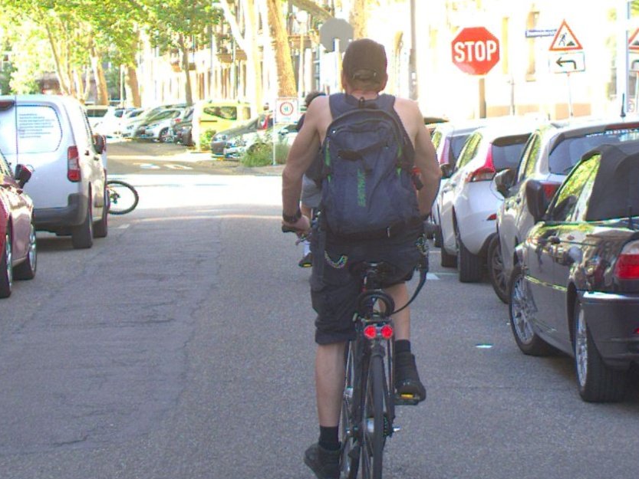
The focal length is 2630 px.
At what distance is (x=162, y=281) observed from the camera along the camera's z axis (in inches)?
919

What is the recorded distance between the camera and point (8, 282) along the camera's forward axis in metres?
21.8

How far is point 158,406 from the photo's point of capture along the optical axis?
13337mm

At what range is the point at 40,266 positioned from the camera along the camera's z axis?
24.7 metres

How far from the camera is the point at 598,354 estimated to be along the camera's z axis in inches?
550

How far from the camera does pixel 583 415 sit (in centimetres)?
1339

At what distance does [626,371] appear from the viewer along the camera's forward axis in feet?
44.4

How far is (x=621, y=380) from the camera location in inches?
536

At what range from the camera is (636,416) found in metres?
13.5
